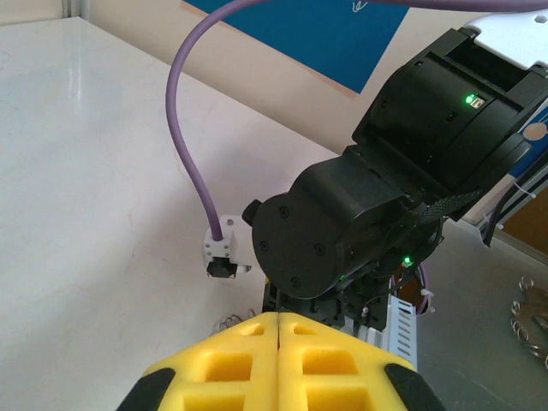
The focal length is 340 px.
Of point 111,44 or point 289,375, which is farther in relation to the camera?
point 111,44

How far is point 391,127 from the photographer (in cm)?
20.0

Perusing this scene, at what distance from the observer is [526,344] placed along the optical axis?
1.642 feet

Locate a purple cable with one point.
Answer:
(176, 129)

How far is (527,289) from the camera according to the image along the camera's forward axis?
608 mm

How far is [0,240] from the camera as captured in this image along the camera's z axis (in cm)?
32.8

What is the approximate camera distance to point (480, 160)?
0.172 meters

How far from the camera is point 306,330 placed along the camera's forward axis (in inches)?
3.19

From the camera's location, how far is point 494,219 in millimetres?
688

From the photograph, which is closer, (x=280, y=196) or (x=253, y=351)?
(x=253, y=351)

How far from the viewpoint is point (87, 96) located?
1.787ft

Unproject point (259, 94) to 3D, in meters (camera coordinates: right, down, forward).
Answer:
(-0.032, -0.241, 0.735)

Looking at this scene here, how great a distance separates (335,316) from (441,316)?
0.291 meters

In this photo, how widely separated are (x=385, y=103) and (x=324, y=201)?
0.082 meters

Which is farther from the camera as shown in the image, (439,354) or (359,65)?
(359,65)

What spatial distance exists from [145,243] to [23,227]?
0.121m

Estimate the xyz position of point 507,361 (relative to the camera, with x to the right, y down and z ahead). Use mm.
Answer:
(325, 219, 465)

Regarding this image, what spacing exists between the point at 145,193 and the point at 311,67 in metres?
0.424
